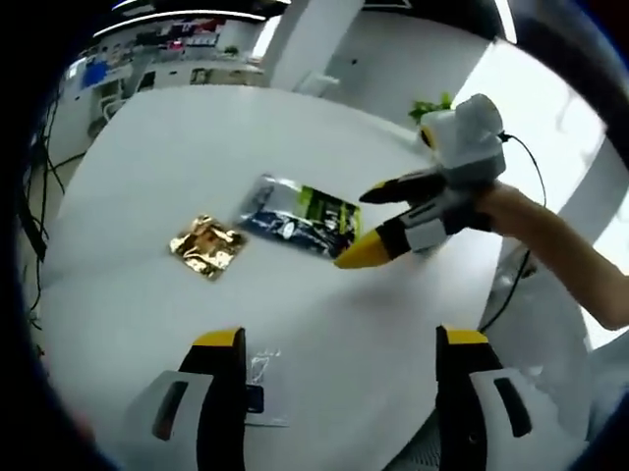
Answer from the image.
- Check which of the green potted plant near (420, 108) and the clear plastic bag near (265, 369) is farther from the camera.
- The green potted plant
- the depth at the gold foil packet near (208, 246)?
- About 6.9 in
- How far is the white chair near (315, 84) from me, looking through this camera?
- About 39.6 in
